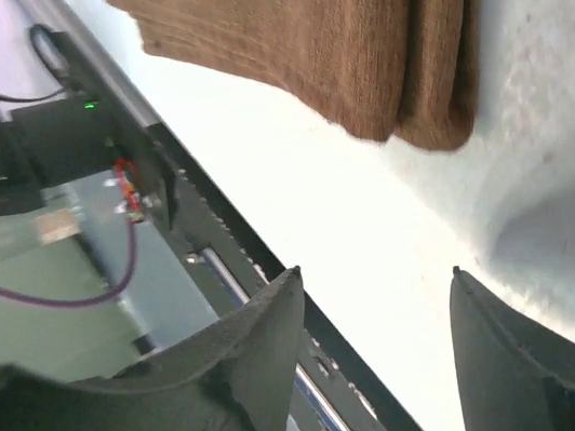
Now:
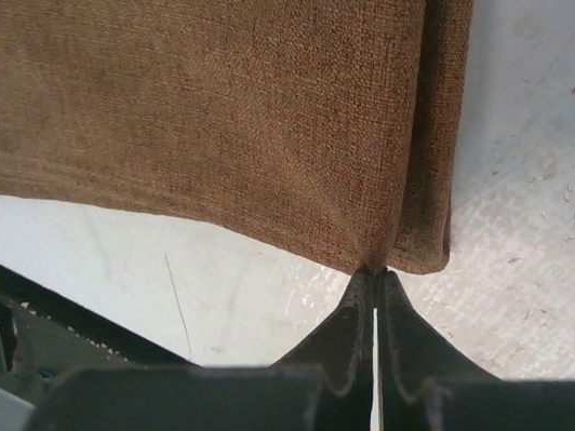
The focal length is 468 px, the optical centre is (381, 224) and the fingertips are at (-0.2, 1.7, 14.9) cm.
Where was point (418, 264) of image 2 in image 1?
[424, 134]
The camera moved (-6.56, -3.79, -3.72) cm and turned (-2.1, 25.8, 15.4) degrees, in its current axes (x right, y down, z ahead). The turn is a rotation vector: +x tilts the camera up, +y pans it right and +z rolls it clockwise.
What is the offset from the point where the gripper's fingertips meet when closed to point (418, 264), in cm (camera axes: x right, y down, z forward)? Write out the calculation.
In image 1: (424, 134)
Lens distortion: small
With the camera's turn undone = (424, 134) rotated by (2.1, -25.8, -15.4) degrees = (176, 130)
Disparity in x = 176 - 418 = -242 px
Pixels from centre = 176 - 381 = -205 px
Depth = (focal length * move right - pixels from centre * move ahead) / disparity = (468 * (-6.56) - (-205) * (-3.72)) / (-242) = (-3070.08 - 762.6) / (-242) = -3832.68 / (-242) = 15.8 cm
Right of the camera = (x - centre x) * depth / focal length = (418 - 381) * 15.8 / 468 = 1.2 cm
Down from the camera = (y - centre y) * depth / focal length = (264 - 224) * 15.8 / 468 = 1.4 cm
Offset = (right, down, depth) - fingertips = (1.2, 1.4, 15.8) - (-0.2, 1.7, 14.9) = (1.4, -0.3, 0.9) cm
Between the fingers? maybe
